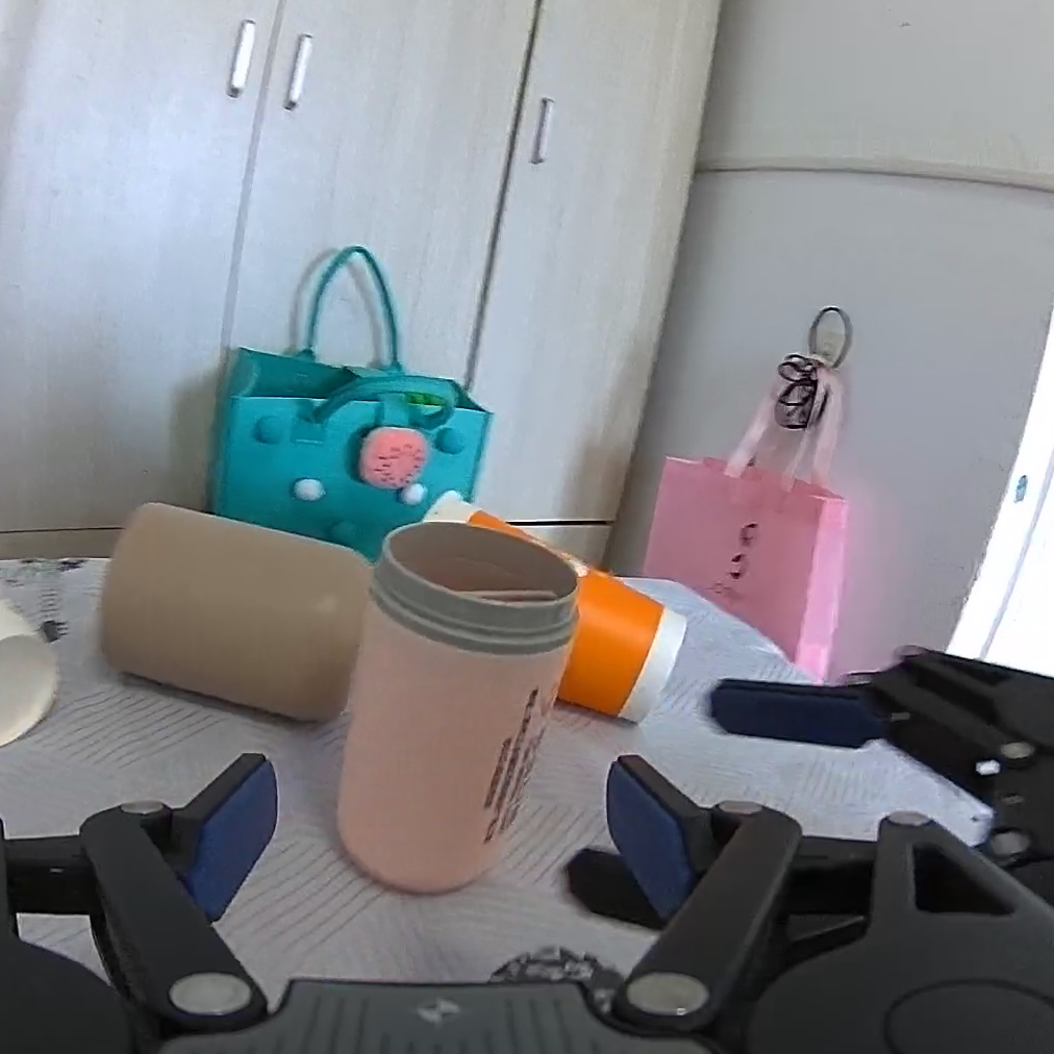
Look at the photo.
With the orange cup at column 623, row 656 as reference, camera depth of the teal handbag: farther.
To reach the teal handbag, the pink gift bag at column 756, row 540 would have to move horizontally in the image, toward the left.
Since the pink gift bag at column 756, row 540 won't move, the pink cup at column 467, row 628 must go to the right in the image to meet it.
The side of the image the teal handbag must move toward to reach the orange cup at column 623, row 656 is the right.
